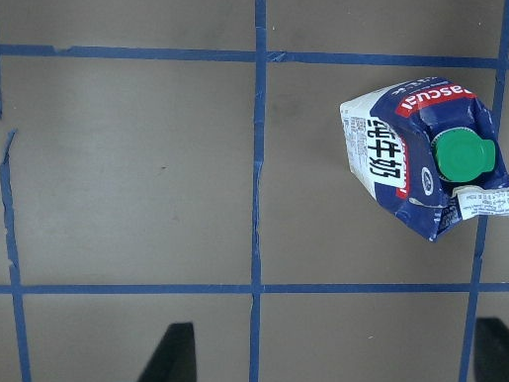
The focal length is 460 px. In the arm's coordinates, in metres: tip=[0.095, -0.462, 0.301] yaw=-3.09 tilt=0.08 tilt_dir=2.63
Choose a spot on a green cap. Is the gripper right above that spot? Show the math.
Green cap: at (466, 154)
Going straight down, the gripper lands at: (290, 180)
Gap right in the picture ≈ 0.094 m
Gap up in the picture ≈ 0.046 m
Picture right, in the arm's axes = (cos(yaw), sin(yaw)) = (cos(-3.09), sin(-3.09)) = (-0.999, -0.052)
Picture up, in the arm's axes = (-sin(yaw), cos(yaw)) = (0.052, -0.999)
Move = gap right · picture right + gap up · picture up = 0.094 · (-0.999, -0.052) + 0.046 · (0.052, -0.999) = (-0.092, -0.051) m
New position = tip + move = (0.095, -0.462) + (-0.092, -0.051) = (0.003, -0.513) m
Distance to move = √((-0.092)² + (-0.051)²) = 0.105 m
Lined up (within 0.02 m)? 0.105 ≥ 0.02, so no
